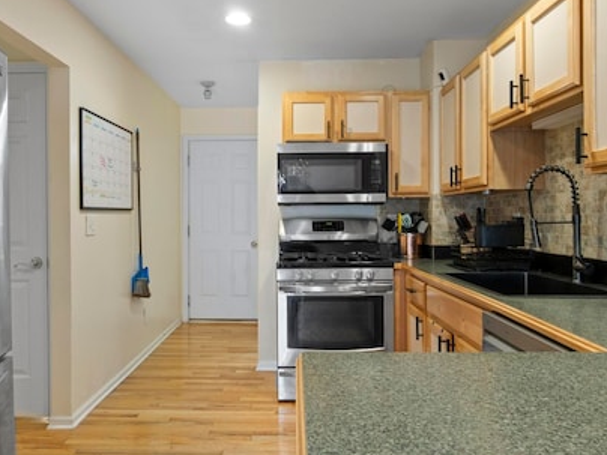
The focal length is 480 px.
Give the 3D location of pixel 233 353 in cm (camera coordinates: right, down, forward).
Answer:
(-59, 105, 396)

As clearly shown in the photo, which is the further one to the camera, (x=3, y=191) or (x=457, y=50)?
(x=457, y=50)

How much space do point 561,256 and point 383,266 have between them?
3.13 feet

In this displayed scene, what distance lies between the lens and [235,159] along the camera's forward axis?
500 centimetres

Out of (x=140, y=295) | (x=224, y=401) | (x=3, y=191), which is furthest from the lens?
(x=140, y=295)

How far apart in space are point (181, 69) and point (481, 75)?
7.53 feet

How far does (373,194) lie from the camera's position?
10.7 ft

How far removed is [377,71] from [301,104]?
692mm

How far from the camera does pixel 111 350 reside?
3132 mm

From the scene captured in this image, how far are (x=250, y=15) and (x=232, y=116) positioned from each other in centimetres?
234

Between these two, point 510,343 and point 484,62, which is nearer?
point 510,343

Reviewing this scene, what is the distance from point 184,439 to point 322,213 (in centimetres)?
181

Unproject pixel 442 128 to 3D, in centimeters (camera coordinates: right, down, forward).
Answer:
(91, -66, 321)

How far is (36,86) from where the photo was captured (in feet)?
8.48

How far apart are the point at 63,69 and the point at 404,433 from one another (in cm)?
262

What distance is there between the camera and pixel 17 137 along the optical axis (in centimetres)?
260

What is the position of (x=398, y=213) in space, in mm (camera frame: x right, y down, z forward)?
(685, -101, 3519)

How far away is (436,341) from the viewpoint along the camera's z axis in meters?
2.36

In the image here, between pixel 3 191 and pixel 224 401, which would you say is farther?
pixel 224 401

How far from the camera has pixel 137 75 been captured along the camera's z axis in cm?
364

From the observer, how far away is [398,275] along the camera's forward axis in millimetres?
2990

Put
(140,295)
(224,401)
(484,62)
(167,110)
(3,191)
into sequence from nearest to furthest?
(3,191) < (484,62) < (224,401) < (140,295) < (167,110)

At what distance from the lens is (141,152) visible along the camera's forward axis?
3.79m
